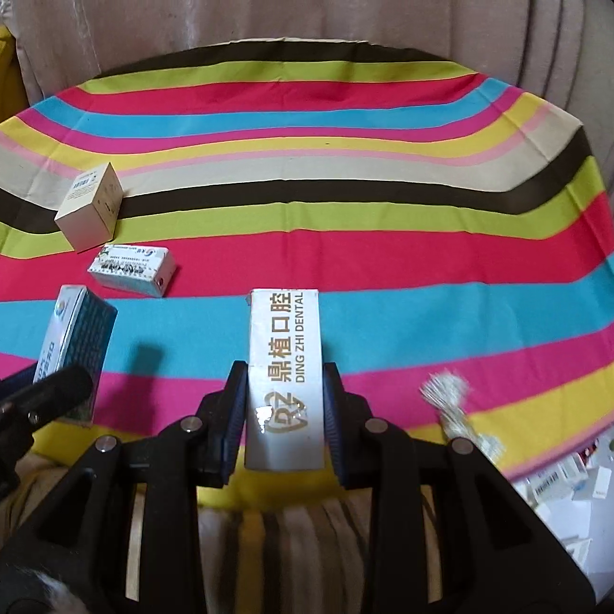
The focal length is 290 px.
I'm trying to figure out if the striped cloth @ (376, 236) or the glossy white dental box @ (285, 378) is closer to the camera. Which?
The glossy white dental box is closer to the camera.
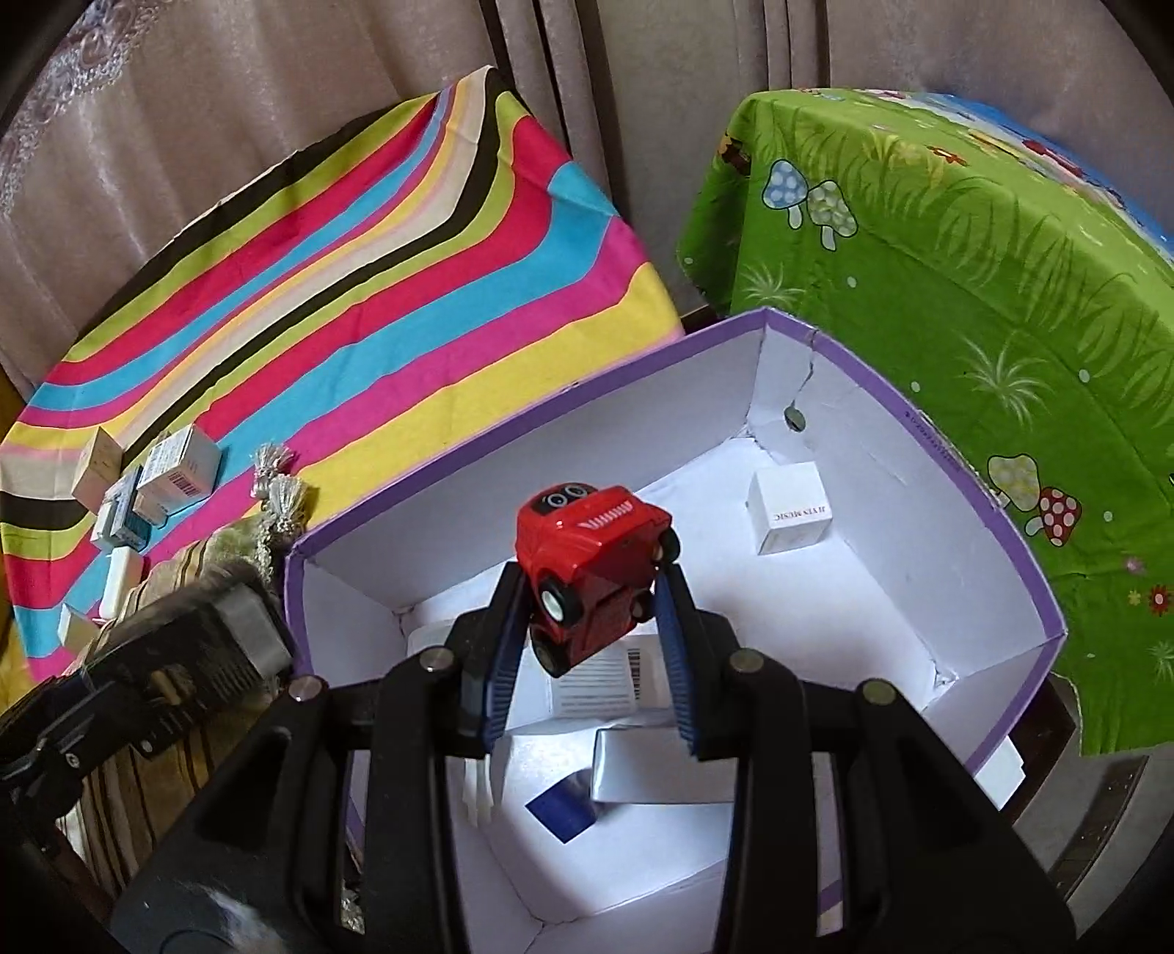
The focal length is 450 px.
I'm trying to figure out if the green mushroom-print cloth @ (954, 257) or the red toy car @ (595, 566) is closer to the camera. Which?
The red toy car is closer to the camera.
